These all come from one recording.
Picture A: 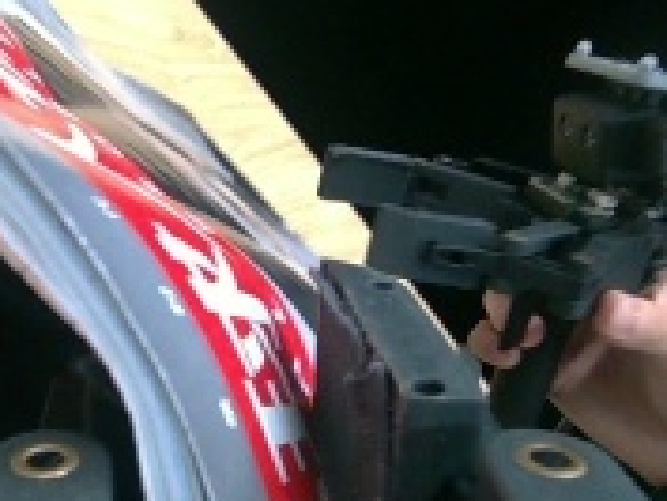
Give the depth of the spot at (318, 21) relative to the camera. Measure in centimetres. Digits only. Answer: 131.6
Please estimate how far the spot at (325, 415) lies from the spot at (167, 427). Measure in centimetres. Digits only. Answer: 2.4
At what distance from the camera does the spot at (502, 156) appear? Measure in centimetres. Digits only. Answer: 127.1
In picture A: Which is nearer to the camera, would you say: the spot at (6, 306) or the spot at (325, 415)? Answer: spot at (325, 415)
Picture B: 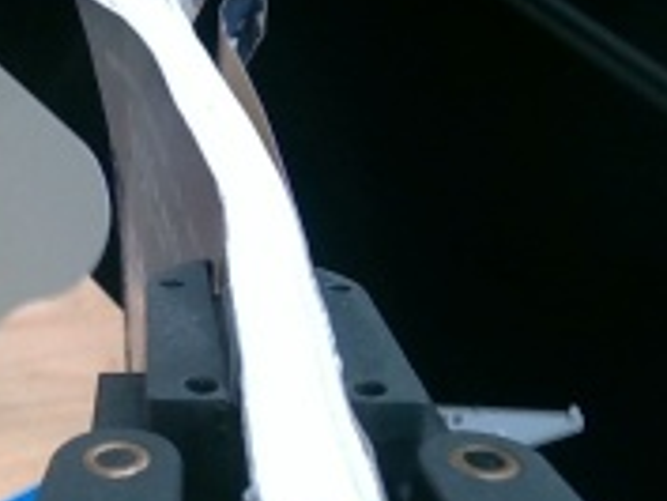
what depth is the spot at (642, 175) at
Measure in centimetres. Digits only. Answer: 118.8
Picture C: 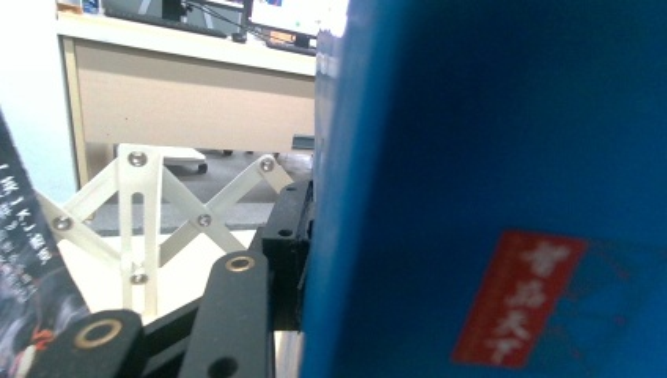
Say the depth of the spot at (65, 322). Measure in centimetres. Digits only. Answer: 19.4
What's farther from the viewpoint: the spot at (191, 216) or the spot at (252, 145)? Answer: spot at (252, 145)
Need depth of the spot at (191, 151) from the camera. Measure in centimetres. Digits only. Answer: 191.4
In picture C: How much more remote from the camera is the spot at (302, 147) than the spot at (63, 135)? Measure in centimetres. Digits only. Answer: 41.3
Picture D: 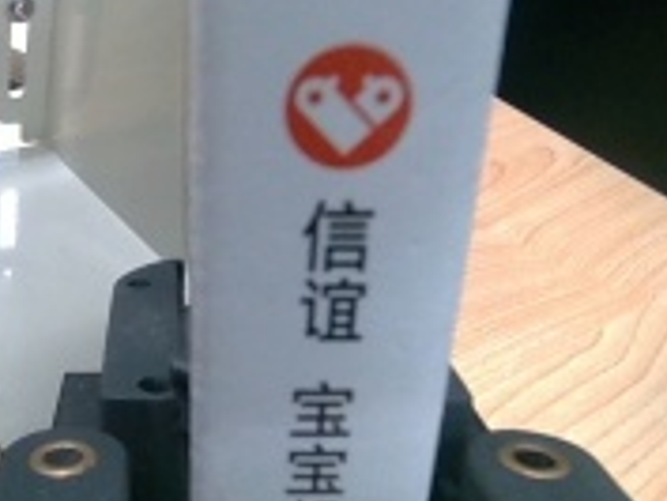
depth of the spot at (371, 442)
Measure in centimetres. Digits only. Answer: 6.7
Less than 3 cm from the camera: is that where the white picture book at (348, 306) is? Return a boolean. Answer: false
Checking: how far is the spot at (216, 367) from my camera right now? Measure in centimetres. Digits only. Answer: 6.2
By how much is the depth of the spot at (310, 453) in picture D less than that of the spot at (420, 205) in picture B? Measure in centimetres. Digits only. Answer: 123.7
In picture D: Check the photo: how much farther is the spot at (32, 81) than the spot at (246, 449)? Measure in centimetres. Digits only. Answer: 22.3
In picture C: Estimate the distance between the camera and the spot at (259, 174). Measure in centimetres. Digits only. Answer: 24.1
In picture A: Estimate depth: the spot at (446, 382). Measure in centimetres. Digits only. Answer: 7.9
